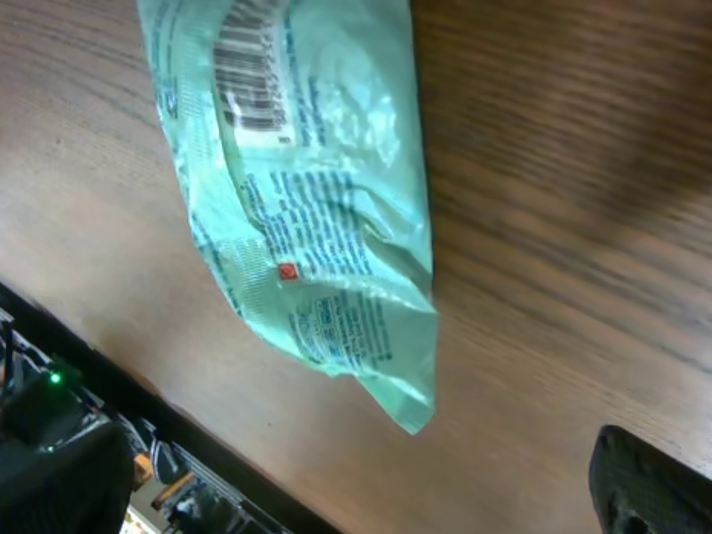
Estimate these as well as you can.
**Is the gap between the camera and the spot at pixel (663,406) smaller than 20cm? (Y/N)**
Y

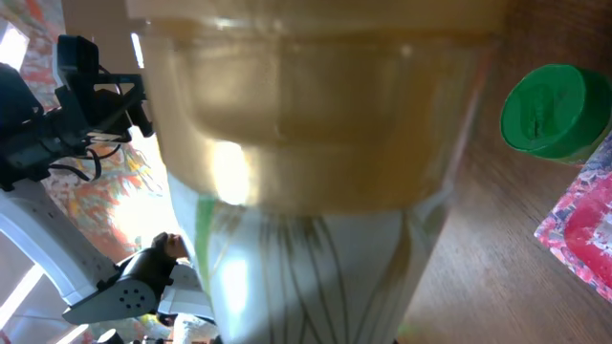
**Is the gap between the camera and the spot at pixel (602,204) smaller than 9cm? (Y/N)**
N

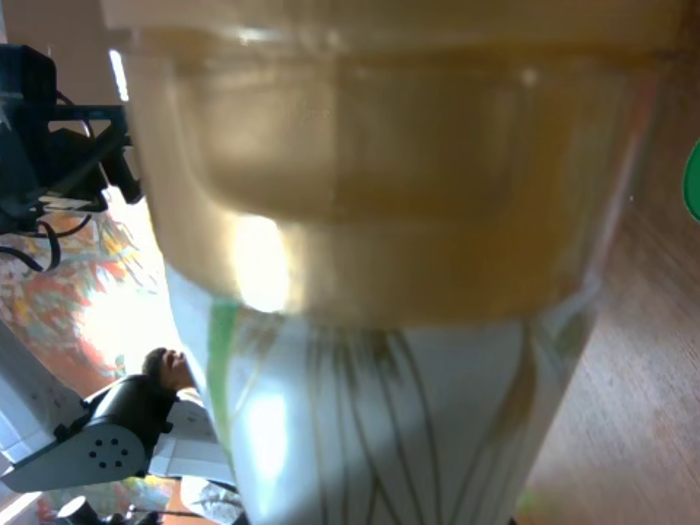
**Is the gap between the camera and the spot at pixel (0,363) smaller than 20cm? (Y/N)**
N

